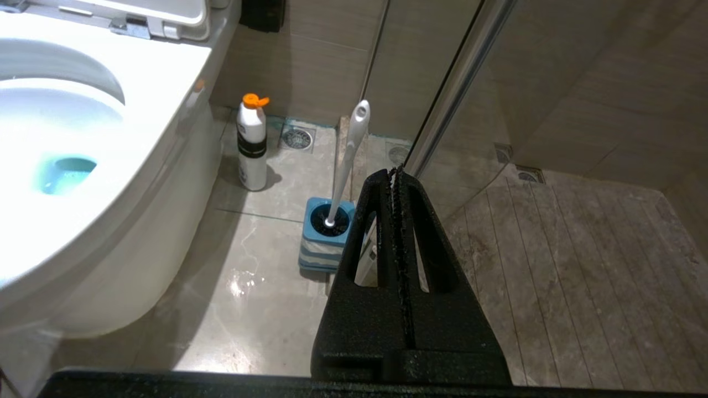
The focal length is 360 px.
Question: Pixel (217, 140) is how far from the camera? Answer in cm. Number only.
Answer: 88.6

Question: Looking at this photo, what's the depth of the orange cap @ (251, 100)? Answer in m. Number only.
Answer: 0.724

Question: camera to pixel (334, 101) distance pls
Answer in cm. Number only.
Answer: 104.3

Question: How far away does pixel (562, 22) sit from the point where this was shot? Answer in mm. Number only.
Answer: 830

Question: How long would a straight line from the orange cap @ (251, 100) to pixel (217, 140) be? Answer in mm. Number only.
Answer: 216

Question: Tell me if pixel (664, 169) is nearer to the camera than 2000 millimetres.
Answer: Yes.

